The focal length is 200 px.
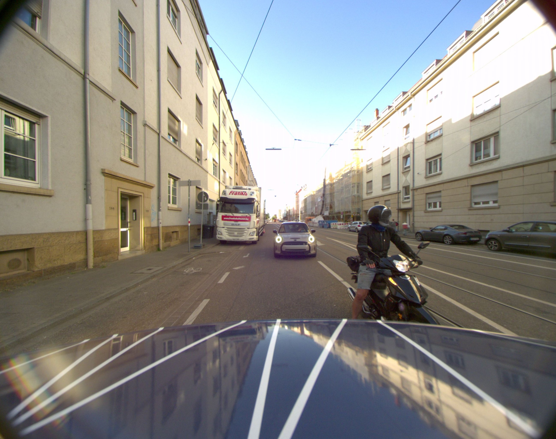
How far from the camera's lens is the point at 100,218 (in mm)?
6047

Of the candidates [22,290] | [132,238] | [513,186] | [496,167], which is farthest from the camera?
[496,167]

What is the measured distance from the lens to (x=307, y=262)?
24.9 feet

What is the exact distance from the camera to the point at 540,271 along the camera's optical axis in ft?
20.4

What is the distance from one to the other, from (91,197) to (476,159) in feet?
72.8

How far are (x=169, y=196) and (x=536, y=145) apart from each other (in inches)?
802

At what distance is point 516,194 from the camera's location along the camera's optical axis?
11.7 metres

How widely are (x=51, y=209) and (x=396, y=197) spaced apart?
26491 millimetres

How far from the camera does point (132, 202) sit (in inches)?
306

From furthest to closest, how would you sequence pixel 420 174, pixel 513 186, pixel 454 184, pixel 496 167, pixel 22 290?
pixel 420 174 > pixel 454 184 > pixel 496 167 > pixel 513 186 > pixel 22 290

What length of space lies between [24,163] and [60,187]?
31.0 inches

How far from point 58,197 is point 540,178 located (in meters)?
20.7

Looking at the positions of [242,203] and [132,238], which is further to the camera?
[242,203]

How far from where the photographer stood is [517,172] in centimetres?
1168

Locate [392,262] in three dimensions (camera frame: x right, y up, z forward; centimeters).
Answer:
(151, -55, 259)

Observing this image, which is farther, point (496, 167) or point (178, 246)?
point (496, 167)

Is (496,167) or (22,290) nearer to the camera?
(22,290)

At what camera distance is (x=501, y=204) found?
490 inches

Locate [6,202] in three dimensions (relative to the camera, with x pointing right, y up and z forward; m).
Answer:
(-5.42, 0.39, 3.89)

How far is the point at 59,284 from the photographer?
470 centimetres

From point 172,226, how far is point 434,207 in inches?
841

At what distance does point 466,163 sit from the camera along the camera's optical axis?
14.7 m

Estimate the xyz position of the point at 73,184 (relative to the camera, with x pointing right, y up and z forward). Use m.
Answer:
(-5.50, 1.00, 5.21)
